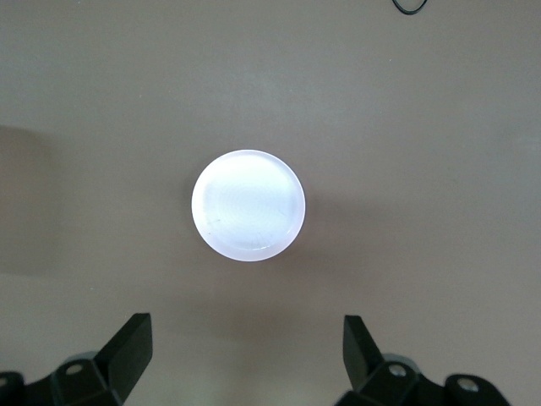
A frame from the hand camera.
Between the point at (161, 364) and the point at (484, 30), which is at greater depth? The point at (161, 364)
What's the camera depth reading for the point at (224, 336)? A rough figure will do. 596 mm
Tell me which of the point at (507, 255) and the point at (357, 326) sits nearer to the lens. The point at (357, 326)
